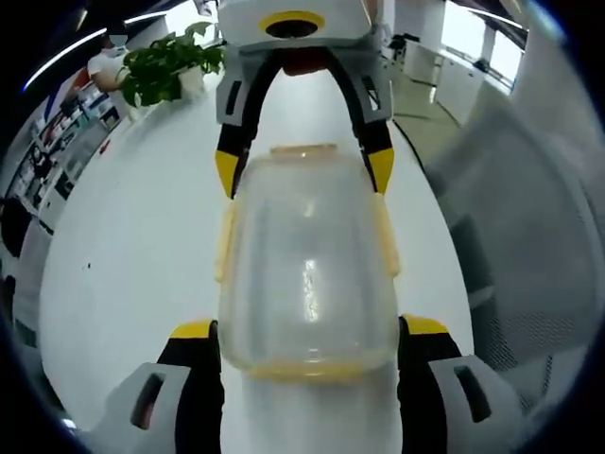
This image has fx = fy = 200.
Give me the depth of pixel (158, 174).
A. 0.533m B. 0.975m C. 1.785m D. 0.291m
D.
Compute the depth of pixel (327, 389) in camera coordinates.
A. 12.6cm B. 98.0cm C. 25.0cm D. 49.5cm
A.
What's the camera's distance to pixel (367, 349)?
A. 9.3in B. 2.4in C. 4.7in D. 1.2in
C.
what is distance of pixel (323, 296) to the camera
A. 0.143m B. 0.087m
A.
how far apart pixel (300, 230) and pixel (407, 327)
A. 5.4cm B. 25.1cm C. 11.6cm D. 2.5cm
C.
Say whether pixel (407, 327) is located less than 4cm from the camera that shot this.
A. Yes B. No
B.
